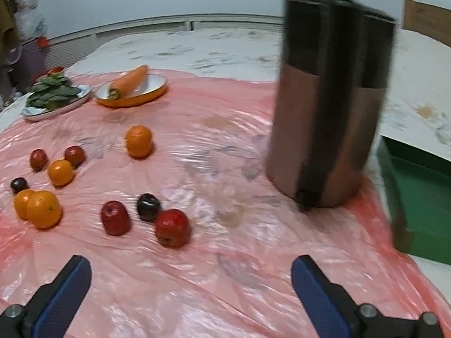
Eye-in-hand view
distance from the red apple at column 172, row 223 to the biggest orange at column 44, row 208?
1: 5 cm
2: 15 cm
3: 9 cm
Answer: 2
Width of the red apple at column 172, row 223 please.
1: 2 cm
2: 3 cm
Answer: 2
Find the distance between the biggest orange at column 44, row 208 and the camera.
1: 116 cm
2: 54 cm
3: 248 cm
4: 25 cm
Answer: 4
